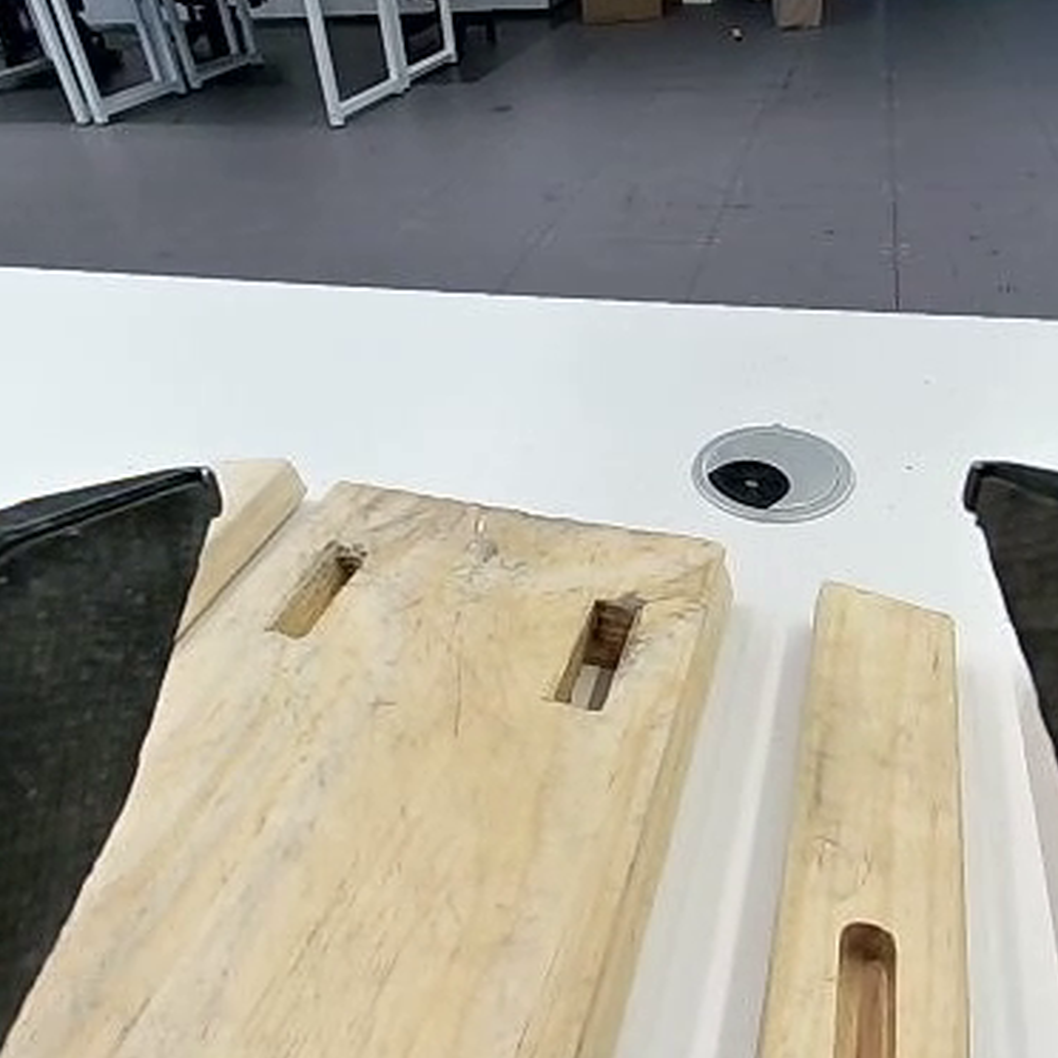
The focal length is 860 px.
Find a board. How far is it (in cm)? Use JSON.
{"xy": [868, 954], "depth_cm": 17.1}
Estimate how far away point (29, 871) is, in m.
0.066
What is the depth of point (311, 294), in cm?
48.7
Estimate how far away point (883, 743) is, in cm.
20.3
